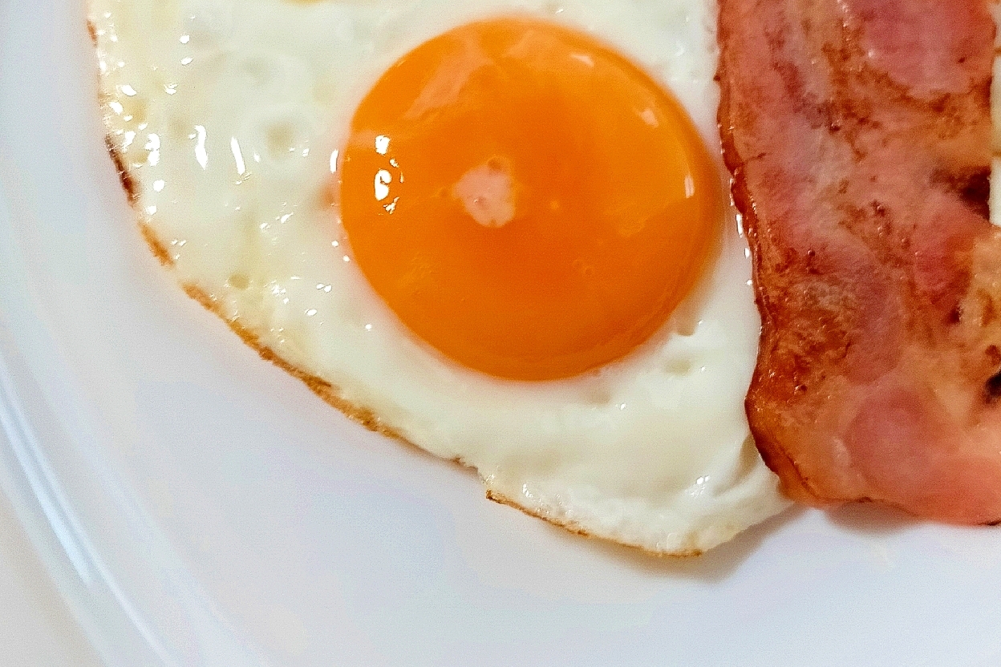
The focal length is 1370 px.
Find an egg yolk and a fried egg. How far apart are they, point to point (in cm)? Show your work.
Egg yolk: at (526, 198), depth: about 14.9 cm
Fried egg: at (464, 130), depth: about 15.1 cm
Offset across the image: about 1.0 cm
Depth offset = 15.1 - 14.9 = 0.2 cm
Distance = sqrt(offset across the image^2 + depth offset^2) = sqrt(1.0^2 + 0.2^2) = 1.0 cm
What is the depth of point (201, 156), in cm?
15.4
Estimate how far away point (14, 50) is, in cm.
16.2
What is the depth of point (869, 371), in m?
0.150
